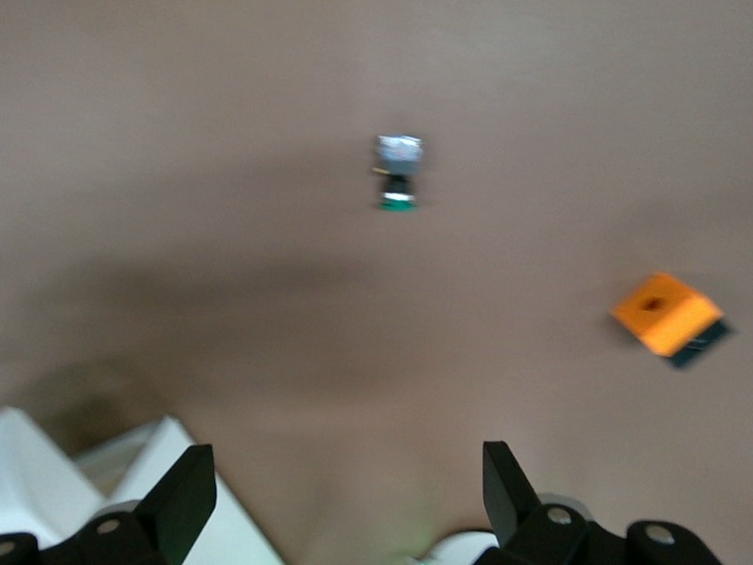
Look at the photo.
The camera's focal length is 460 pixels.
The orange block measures 0.084 metres across.
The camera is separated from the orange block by 0.497 metres.
